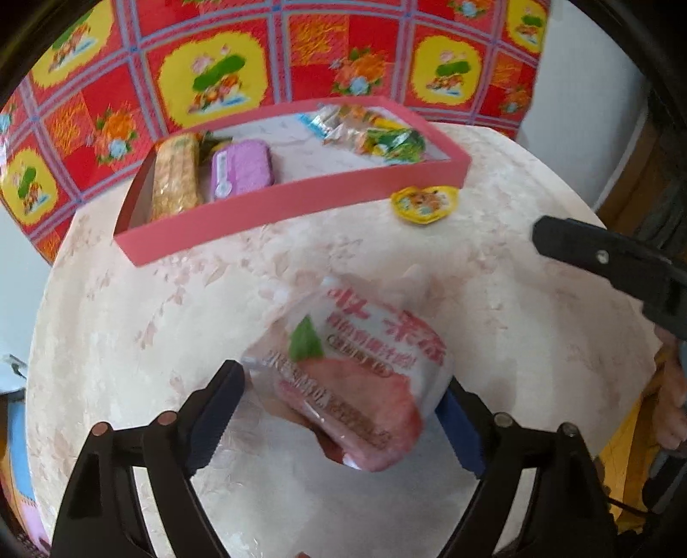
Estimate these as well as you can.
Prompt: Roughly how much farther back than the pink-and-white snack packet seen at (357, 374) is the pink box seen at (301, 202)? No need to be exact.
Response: 3 inches.

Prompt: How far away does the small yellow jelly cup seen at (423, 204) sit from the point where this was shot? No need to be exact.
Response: 6 inches.

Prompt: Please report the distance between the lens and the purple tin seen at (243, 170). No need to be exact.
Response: 7 inches.

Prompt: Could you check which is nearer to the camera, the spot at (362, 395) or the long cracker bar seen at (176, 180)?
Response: The spot at (362, 395).

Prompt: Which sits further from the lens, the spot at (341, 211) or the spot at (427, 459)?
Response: The spot at (341, 211).

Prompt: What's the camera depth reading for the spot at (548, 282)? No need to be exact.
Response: 6 inches.

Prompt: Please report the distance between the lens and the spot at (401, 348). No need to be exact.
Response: 4 inches.

